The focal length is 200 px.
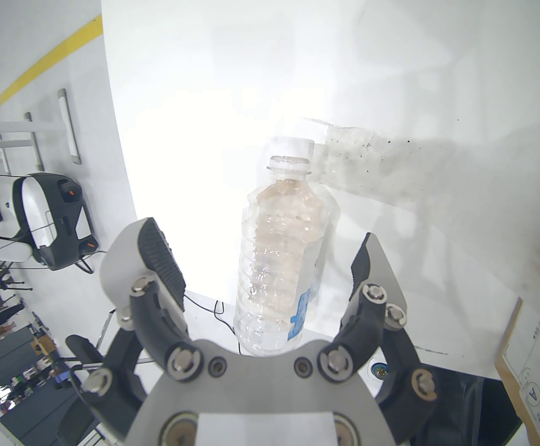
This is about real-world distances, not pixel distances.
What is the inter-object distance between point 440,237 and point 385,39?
0.465 feet

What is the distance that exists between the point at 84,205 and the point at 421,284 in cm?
194.3

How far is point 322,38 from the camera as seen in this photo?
135 millimetres

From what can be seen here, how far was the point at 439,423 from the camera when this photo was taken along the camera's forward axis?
0.49 metres

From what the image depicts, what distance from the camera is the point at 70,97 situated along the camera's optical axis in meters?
1.17

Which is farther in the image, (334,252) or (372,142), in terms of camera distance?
(334,252)

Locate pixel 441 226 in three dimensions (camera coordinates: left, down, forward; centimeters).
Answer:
(-13.1, 0.1, 14.2)

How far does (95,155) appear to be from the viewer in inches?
48.77

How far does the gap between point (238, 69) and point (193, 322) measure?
1.53m

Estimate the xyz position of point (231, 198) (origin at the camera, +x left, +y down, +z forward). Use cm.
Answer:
(3.2, -2.8, 20.9)

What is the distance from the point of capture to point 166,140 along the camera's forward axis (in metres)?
0.22

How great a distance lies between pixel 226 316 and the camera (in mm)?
1225

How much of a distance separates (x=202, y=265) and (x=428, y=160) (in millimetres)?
250

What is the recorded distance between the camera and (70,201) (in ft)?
4.41

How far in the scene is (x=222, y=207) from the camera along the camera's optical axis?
217 mm

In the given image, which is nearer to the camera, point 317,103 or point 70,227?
point 317,103

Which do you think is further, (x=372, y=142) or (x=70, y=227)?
(x=70, y=227)
